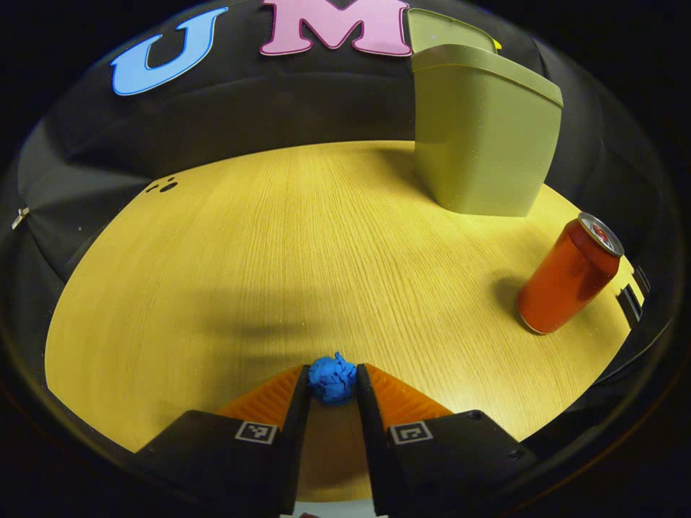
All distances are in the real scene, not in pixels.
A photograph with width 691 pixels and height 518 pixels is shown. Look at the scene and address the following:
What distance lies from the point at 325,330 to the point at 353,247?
0.106m

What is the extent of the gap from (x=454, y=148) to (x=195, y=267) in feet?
1.145

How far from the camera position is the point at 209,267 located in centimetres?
22.2

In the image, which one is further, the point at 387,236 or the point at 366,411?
the point at 387,236

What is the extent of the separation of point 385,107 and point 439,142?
1.083 feet

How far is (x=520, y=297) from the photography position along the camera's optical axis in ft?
0.531

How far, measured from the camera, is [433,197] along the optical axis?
1.040 ft

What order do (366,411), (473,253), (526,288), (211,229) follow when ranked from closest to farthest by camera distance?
(366,411)
(526,288)
(473,253)
(211,229)

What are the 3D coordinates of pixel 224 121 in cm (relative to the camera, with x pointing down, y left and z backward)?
(-38.9, 28.6, -40.8)

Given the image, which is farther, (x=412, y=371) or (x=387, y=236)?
(x=387, y=236)

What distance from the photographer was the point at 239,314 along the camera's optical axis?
6.99 inches

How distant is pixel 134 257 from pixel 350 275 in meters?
0.325

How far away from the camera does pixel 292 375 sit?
11.6 centimetres

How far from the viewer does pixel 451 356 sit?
0.147 m

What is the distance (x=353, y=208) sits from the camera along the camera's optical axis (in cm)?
29.8

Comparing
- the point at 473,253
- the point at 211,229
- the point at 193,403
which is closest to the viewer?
the point at 193,403

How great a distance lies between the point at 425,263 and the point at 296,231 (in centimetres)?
14.9

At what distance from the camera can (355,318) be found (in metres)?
0.177

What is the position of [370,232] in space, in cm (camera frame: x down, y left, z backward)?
(-3.4, -2.8, -25.8)

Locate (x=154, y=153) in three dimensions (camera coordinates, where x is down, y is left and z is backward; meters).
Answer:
(-0.338, 0.509, -0.397)

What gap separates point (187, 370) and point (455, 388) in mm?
209

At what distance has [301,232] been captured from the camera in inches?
10.29
